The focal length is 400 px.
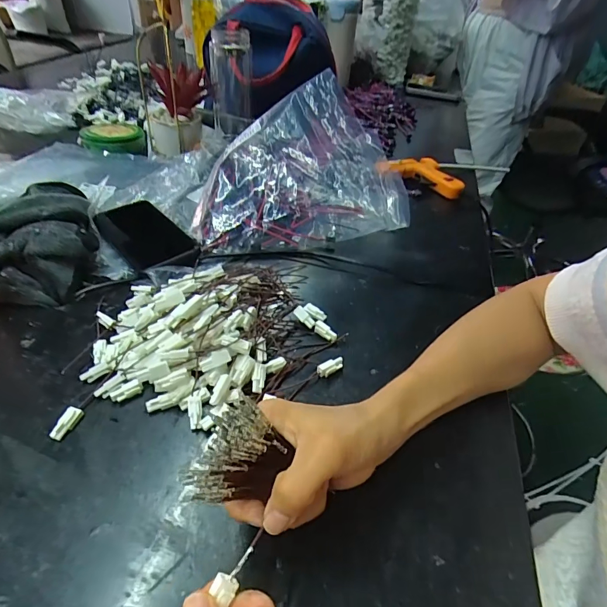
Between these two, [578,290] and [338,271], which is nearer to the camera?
[578,290]

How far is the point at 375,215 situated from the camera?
0.577 m

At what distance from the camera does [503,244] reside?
1752 millimetres

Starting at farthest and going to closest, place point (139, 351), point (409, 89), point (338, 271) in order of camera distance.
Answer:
point (409, 89), point (338, 271), point (139, 351)

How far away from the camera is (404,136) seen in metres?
0.864

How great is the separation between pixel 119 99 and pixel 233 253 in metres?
0.578

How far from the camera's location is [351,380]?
362mm

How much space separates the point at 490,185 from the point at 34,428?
1520 millimetres

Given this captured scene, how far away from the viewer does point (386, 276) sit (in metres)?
0.478

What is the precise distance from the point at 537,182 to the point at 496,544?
1494mm

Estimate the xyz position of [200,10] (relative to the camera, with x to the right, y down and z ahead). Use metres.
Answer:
(-0.301, -0.853, 1.159)

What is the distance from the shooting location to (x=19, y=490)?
0.274 meters

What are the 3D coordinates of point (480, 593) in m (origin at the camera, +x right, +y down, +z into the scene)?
(0.109, 0.178, 0.244)

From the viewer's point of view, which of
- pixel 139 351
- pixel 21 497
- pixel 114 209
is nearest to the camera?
pixel 21 497

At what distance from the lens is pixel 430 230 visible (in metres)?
0.569

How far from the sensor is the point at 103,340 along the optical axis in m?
0.365

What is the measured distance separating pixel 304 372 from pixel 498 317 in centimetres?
17.6

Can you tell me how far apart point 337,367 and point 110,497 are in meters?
0.200

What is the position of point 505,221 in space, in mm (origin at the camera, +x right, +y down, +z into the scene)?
(767, -312, 1510)

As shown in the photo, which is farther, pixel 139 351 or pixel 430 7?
pixel 430 7

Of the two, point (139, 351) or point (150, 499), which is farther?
point (139, 351)

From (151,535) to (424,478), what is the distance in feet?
0.638

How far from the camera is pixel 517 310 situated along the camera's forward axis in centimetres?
34.9
